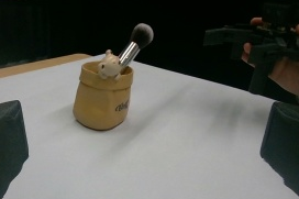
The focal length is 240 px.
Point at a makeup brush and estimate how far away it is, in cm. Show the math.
Location: (136, 40)
Opposite edges: (125, 66), (148, 25)
Size in the image = sqrt((148 - 125)^2 + (66 - 25)^2) = 47 px
Real size ≈ 6.3 cm
Distance from the camera = focal length * real size / size in the image = 240 * 6.3 / 47 = 32.2 cm
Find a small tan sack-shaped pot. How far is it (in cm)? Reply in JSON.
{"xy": [103, 99], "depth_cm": 31.1}
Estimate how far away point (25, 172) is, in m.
0.242
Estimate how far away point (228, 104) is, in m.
0.496
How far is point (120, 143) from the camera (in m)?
0.311
